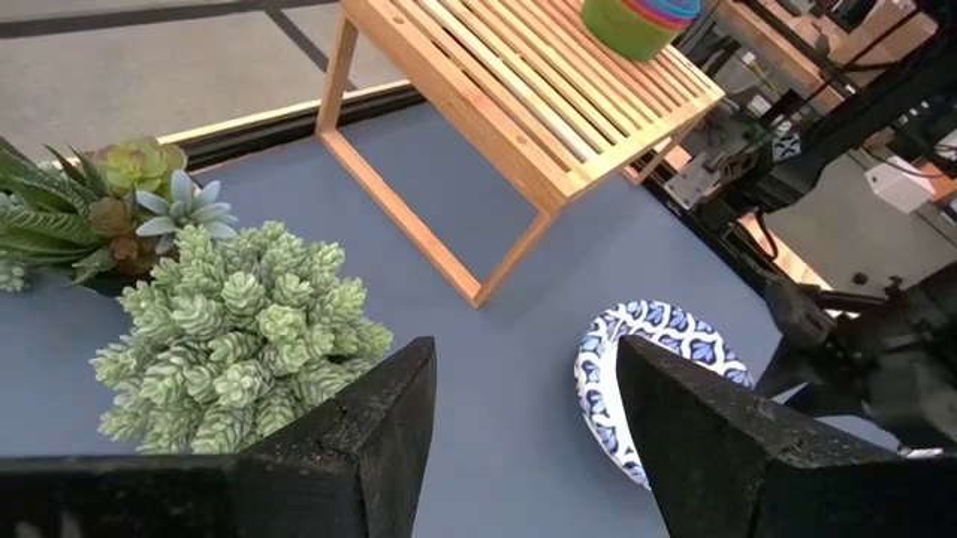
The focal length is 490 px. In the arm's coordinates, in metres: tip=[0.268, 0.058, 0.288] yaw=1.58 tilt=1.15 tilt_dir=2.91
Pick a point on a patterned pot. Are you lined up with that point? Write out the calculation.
Patterned pot: pixel (239, 329)
Going straight down, the gripper lands: below the image
Offset right in the image ≈ -0.071 m
Offset up in the image ≈ 0.091 m
Image right, in the arm's axes = (cos(yaw), sin(yaw)) = (cos(1.58), sin(1.58)) = (-0.009, 1.000)
Image up, in the arm's axes = (-sin(yaw), cos(yaw)) = (-1.000, -0.009)
Move = offset right × image right + offset up × image up = -0.071 × (-0.009, 1.000) + 0.091 × (-1.000, -0.009) = (-0.090, -0.072) m
Goal = tip + move = (0.268, 0.058) + (-0.090, -0.072) = (0.178, -0.014) m
Distance to move = √((-0.090)² + (-0.072)²) = 0.115 m
Lined up (within 0.02 m)? 0.115 ≥ 0.02, so no
